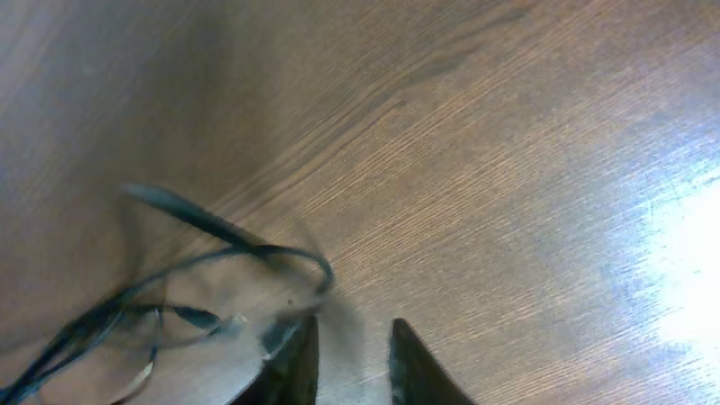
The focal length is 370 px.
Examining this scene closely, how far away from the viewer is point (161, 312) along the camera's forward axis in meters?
0.390

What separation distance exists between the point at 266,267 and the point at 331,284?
2.58 inches

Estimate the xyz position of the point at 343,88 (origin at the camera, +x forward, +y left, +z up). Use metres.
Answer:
(0.287, 0.010, 0.089)

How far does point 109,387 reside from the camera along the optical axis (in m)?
0.440

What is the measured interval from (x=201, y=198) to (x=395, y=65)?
0.216m

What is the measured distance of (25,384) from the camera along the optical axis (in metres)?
0.494

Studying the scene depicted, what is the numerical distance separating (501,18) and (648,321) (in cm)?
22.9

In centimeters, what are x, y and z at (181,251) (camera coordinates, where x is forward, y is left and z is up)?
(36.7, 17.7, -5.1)

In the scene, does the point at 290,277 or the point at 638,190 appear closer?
the point at 638,190

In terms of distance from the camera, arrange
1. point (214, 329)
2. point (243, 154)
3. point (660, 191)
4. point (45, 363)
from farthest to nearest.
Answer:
point (45, 363)
point (214, 329)
point (243, 154)
point (660, 191)

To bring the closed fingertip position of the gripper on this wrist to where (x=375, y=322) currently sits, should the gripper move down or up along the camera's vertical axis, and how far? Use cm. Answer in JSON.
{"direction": "down", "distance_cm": 6.9}

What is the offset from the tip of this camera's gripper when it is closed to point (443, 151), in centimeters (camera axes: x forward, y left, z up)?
(17.6, -6.5, 7.2)

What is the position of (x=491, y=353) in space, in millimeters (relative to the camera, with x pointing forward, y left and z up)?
(285, -105, -120)

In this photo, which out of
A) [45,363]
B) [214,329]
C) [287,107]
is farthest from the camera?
[45,363]

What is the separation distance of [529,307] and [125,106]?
0.408 metres

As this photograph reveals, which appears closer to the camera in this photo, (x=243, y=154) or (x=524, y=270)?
(x=524, y=270)

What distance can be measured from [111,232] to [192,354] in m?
0.159

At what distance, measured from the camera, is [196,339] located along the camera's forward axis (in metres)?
0.381

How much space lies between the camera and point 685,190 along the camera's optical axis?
8.98 inches

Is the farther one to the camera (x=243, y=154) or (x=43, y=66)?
(x=43, y=66)

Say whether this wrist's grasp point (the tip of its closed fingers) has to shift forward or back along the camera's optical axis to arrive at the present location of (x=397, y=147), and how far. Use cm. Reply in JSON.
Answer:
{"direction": "forward", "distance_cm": 18.6}

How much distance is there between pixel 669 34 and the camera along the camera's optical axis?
21.8cm

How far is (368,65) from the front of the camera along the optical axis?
27.8cm

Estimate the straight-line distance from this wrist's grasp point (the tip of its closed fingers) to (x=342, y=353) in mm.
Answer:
254

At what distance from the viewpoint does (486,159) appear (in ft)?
0.861

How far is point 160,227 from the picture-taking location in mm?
371

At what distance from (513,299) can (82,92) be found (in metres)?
0.455
